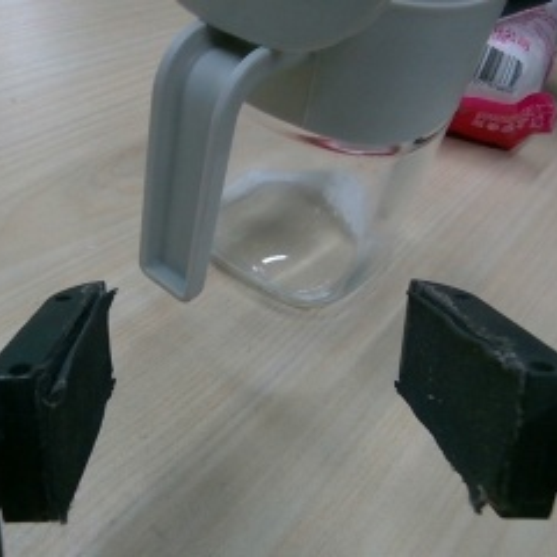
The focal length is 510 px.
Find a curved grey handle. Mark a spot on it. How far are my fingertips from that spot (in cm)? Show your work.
Where the fingertips would meet: at (261, 311), depth ≈ 11.4 cm
Curved grey handle: at (212, 66), depth ≈ 11.3 cm
Forward = object depth − fingertip depth = 11.3 − 11.4 = -0.1 cm
Right of the fingertips ≈ -1.1 cm
Down from the fingertips ≈ -5.5 cm
Total distance = √(forward² + right² + down²) = √((-0.1)² + (-1.1)² + (-5.5)²) = 5.6 cm
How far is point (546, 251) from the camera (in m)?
0.22
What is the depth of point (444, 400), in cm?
8.6
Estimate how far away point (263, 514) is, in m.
0.13
